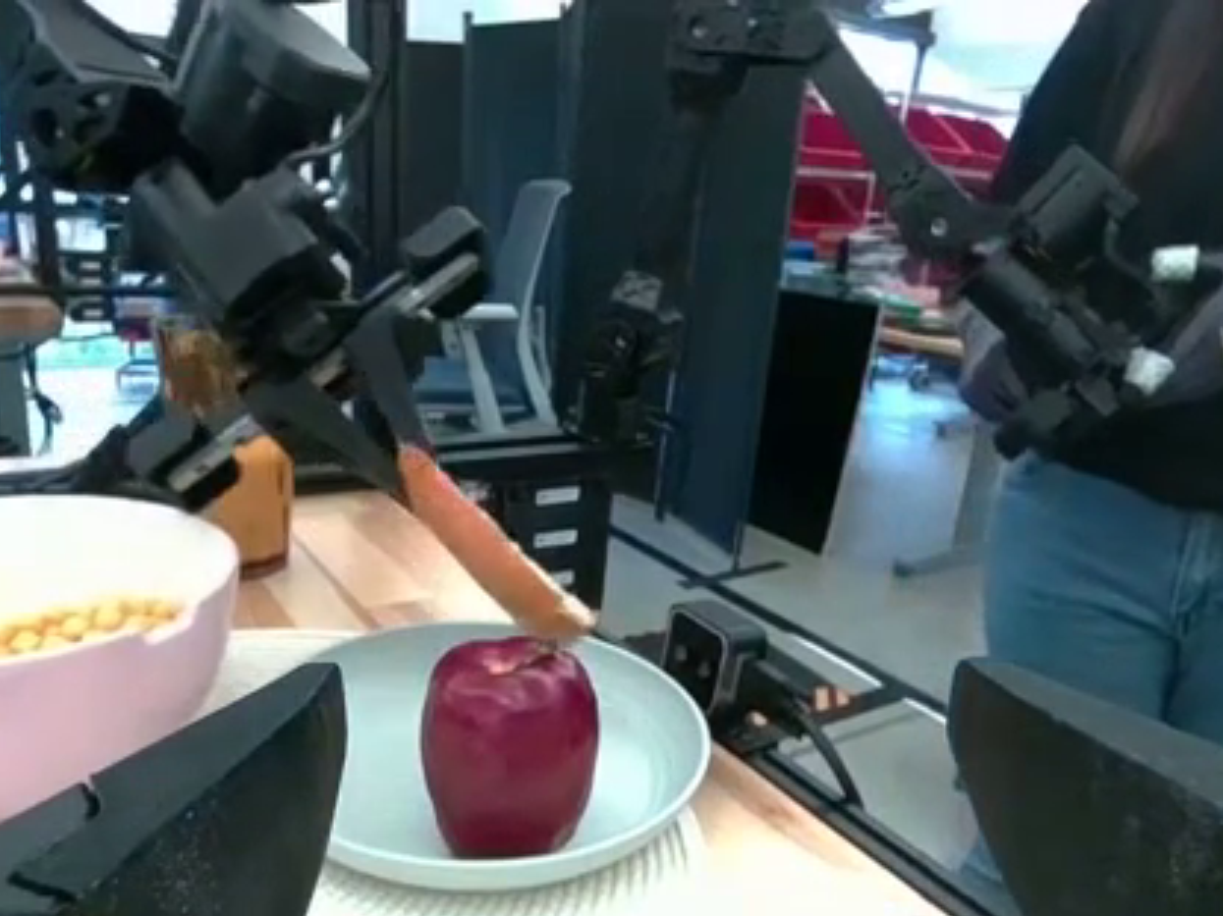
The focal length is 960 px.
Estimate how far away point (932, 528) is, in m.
3.662
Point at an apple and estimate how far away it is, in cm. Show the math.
Pixel: (511, 708)
Edges: (509, 640), (509, 855)
Span in pixels = 855 - 640 = 215 px
Physical span ≈ 7.8 cm
Depth = focal length * physical span / span in pixels = 960 * 7.8 / 215 = 34.8 cm
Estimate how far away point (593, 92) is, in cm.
344.9
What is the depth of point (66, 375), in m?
2.296
